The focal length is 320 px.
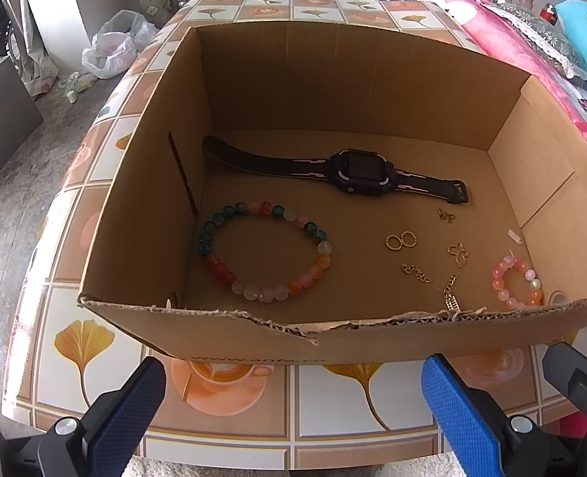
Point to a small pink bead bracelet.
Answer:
(515, 281)

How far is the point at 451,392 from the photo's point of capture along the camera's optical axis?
81 millimetres

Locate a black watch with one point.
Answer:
(358, 176)

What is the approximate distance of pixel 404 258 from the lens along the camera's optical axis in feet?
0.772

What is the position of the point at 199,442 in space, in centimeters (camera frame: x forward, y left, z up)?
(16.4, 5.9, -12.4)

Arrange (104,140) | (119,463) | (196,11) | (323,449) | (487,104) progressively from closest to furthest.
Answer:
(119,463) → (323,449) → (487,104) → (104,140) → (196,11)

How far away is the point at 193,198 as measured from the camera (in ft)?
0.764

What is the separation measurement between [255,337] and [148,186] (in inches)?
3.76

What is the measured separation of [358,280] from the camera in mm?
225

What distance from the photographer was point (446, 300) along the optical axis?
0.719 ft

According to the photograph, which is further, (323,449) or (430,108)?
(430,108)

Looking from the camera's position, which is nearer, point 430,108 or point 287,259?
point 287,259

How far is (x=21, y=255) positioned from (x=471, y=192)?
114.7 centimetres

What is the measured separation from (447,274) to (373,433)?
13.2 cm

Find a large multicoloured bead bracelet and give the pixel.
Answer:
(266, 252)

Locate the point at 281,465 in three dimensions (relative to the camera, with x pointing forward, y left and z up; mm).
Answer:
(159, 7, -135)

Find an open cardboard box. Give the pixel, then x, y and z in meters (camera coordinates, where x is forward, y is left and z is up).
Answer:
[239, 328], at (0.103, 0.018, -0.029)

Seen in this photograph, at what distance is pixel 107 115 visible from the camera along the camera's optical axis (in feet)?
1.043

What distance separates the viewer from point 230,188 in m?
0.263

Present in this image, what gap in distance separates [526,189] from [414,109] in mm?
131

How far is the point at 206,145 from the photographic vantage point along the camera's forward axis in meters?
0.254
